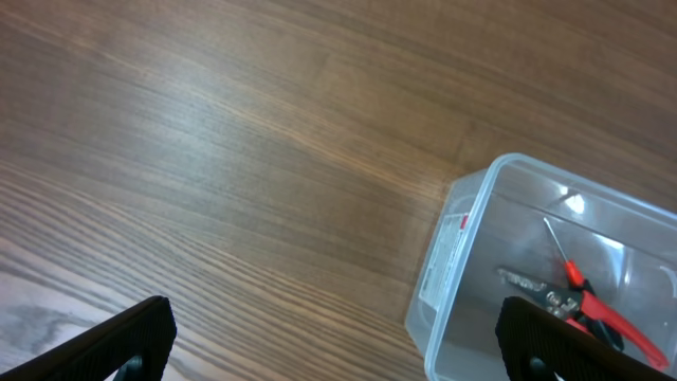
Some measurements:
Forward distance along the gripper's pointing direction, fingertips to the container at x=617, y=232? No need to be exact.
235 mm
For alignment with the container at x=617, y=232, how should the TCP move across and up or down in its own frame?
right 295 mm; down 125 mm
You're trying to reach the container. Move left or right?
right
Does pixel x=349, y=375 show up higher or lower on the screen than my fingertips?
lower
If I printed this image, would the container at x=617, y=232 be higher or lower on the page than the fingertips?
higher
